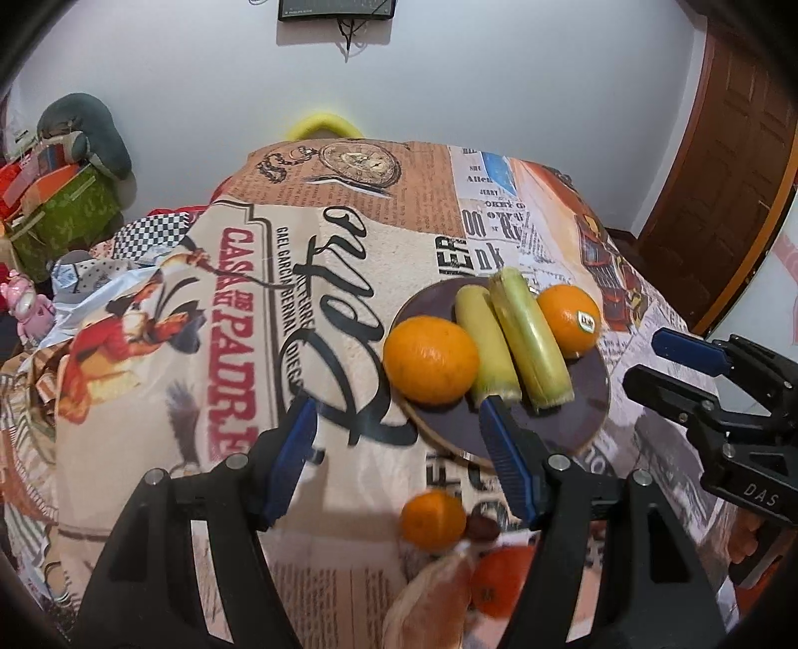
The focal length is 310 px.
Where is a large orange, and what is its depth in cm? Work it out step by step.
Position in the image: (430, 359)
Endpoints: (383, 346), (477, 374)
Apparent size = √((477 − 383)² + (374 − 346)²) = 98 px
Real size ≈ 6.2 cm
Distance from the camera = focal length × real size ÷ apparent size = 310 × 6.2 ÷ 98 = 19.6 cm
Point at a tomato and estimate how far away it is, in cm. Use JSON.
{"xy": [499, 575], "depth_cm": 11.2}
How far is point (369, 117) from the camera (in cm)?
101.1
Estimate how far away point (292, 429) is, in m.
0.091
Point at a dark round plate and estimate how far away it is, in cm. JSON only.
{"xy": [572, 424], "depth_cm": 20.2}
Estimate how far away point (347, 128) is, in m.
1.007
